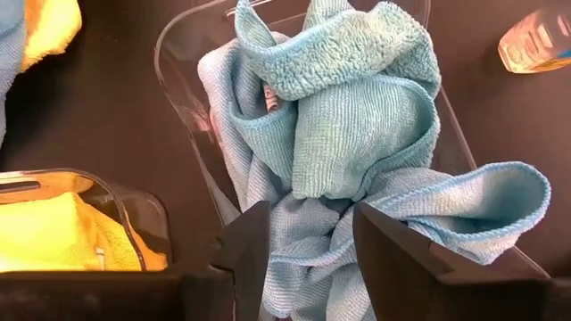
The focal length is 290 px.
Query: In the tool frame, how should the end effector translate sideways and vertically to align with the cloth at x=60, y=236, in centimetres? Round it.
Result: Aligning the claw with the cloth at x=60, y=236 in the end effector's frame takes 15 centimetres left and 5 centimetres down.
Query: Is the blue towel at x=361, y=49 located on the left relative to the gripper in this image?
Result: no
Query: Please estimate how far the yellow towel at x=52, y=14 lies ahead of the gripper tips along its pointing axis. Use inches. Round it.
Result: Around 7 inches forward.
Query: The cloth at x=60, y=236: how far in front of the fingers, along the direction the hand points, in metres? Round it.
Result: Still 0.06 metres.
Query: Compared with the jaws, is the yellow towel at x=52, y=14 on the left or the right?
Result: I'm going with left.
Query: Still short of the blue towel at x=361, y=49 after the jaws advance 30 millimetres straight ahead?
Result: yes
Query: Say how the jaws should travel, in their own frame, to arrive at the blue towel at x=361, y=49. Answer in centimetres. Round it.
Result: It's 3 centimetres right, 6 centimetres up and 5 centimetres forward.
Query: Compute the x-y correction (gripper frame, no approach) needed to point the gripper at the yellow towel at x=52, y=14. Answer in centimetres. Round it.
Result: Move 20 centimetres left and 9 centimetres up.
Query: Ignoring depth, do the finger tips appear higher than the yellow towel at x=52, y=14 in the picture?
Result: No.
